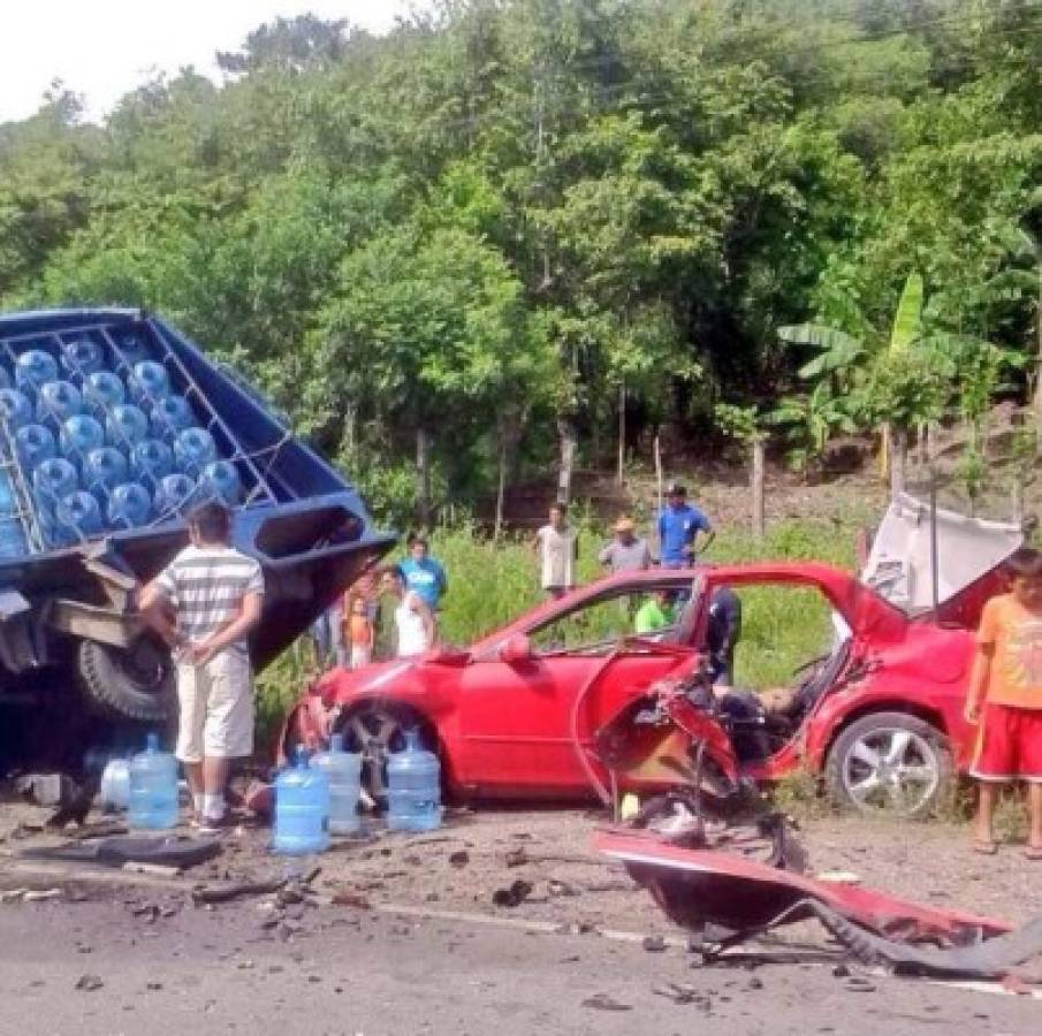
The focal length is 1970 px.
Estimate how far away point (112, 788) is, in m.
10.484
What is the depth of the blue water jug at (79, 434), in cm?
1153.1
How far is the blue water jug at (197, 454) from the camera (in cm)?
1206.2
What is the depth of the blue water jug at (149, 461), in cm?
1178.1
